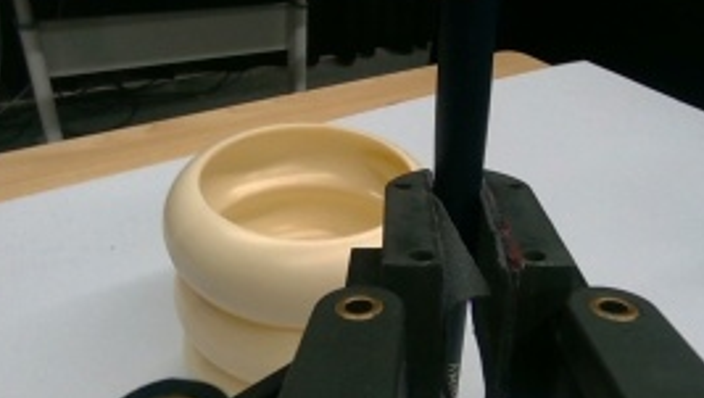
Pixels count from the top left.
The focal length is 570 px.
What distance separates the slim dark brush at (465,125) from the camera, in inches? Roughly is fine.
About 4 inches.
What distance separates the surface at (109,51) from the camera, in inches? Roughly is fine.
About 64 inches.
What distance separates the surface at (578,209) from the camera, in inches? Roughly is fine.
About 15 inches.
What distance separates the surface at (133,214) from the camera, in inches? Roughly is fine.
About 14 inches.
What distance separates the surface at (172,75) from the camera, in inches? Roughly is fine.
About 86 inches.
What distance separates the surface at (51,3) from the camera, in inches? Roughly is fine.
About 58 inches.
